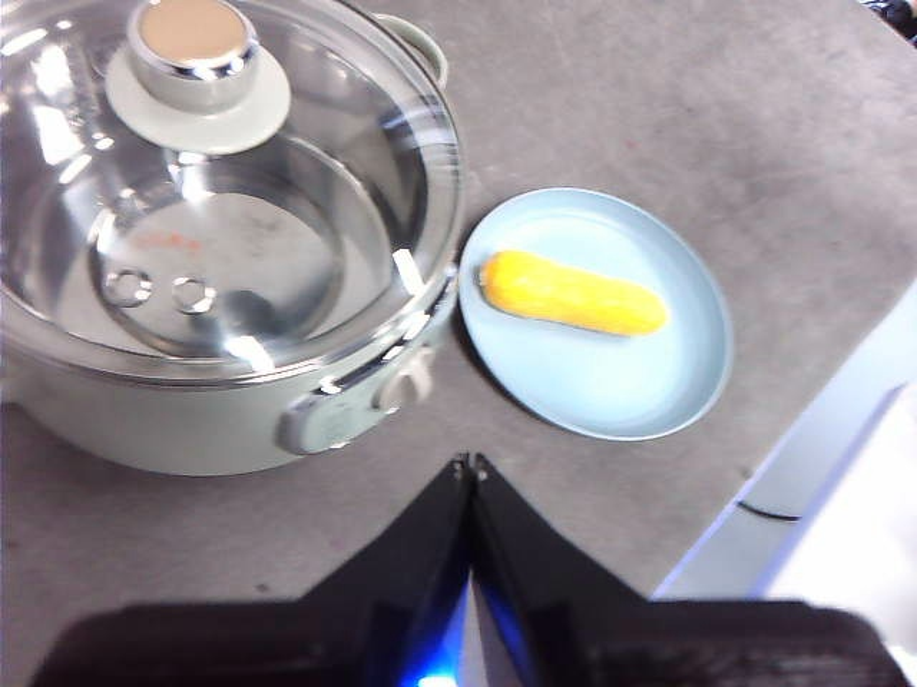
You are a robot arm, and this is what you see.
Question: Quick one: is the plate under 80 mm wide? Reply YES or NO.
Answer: NO

